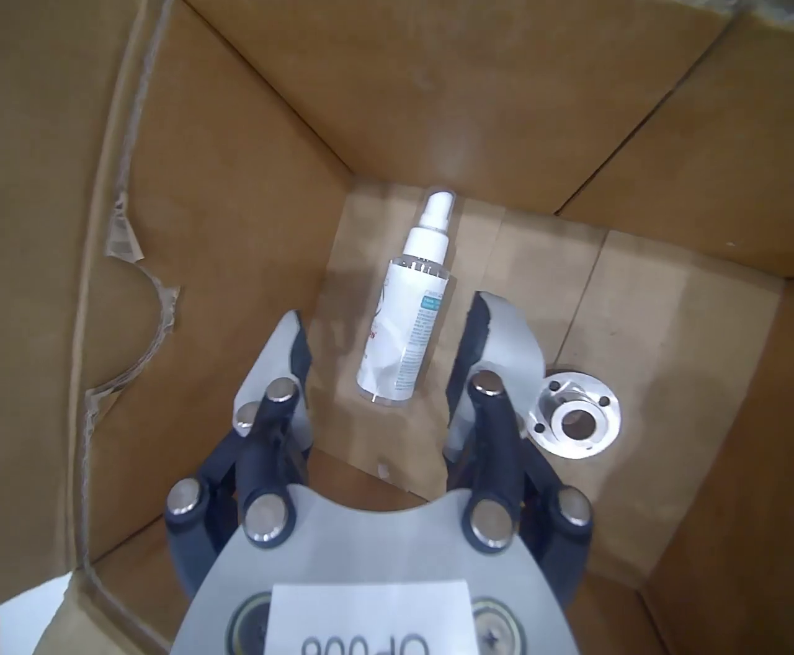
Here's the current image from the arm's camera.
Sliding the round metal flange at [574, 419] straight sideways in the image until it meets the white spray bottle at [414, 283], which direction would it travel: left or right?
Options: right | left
left

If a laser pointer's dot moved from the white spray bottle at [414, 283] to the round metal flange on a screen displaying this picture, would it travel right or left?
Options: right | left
right

